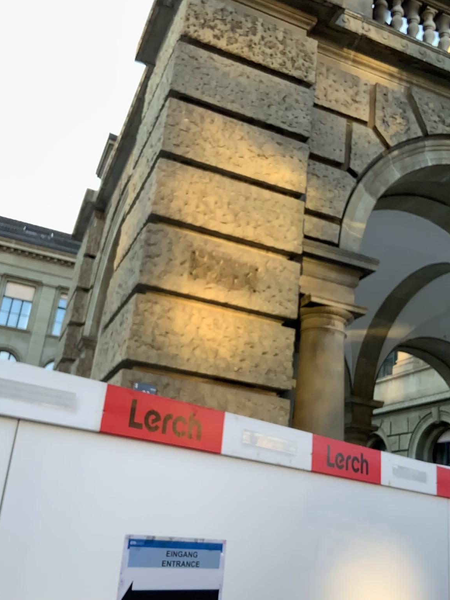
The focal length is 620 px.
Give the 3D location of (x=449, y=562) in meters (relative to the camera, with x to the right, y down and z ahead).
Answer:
(1.14, 1.34, 3.16)

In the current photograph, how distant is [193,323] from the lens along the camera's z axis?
411 cm

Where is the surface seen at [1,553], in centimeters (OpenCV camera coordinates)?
(-58, 66, 164)

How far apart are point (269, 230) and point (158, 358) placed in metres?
1.28

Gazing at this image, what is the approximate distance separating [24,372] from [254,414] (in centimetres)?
252

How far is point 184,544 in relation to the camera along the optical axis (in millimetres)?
2039

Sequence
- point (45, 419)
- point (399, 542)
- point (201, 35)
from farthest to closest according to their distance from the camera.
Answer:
point (201, 35), point (399, 542), point (45, 419)

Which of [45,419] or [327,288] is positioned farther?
[327,288]

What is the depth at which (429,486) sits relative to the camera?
3123 mm

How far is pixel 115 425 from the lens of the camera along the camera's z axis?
6.30 feet

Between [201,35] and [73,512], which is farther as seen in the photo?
[201,35]

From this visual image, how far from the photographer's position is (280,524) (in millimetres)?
2365

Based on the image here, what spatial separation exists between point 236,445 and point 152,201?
2424 mm

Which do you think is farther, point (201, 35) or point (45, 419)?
point (201, 35)

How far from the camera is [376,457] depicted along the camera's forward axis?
2852 mm

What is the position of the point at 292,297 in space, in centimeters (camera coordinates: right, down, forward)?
(48, -2, 443)

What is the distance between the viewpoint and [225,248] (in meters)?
4.36

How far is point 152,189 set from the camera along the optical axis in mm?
4350

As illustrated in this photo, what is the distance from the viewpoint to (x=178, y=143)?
4.48m

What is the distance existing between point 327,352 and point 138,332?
1481 mm

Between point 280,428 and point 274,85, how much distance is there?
3351 millimetres

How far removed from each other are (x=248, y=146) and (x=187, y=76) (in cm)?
70

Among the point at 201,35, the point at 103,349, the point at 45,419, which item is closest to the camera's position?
the point at 45,419
